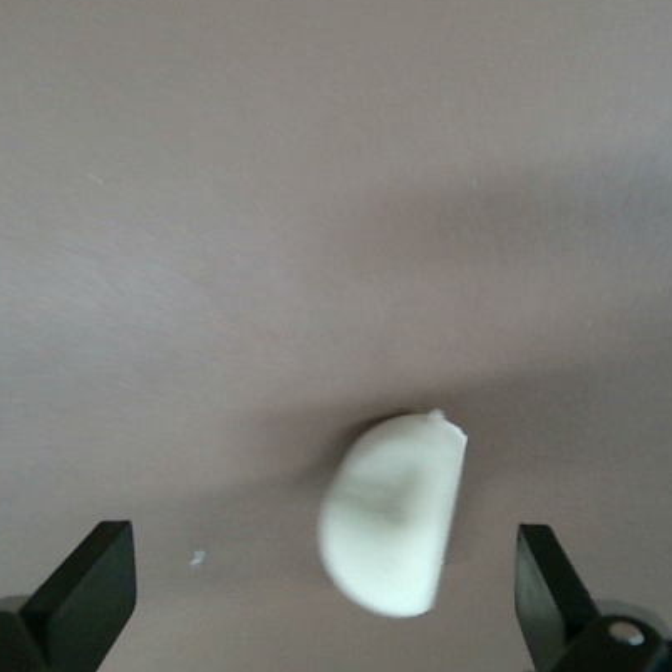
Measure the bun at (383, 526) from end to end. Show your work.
Actual size: about 6.7 cm
Edges: (367, 607), (407, 415)
Size in the image = sqrt((407 - 367)^2 + (607 - 415)^2) = 196 px
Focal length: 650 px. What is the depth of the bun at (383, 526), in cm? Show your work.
Depth = focal length * actual size / size in the image = 650 * 6.7 / 196 = 22.2 cm
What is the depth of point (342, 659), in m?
0.252
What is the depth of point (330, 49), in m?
0.232
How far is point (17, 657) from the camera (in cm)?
10.0
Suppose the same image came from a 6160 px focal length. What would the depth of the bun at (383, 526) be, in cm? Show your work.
Depth = focal length * actual size / size in the image = 6160 * 6.7 / 196 = 210.6 cm
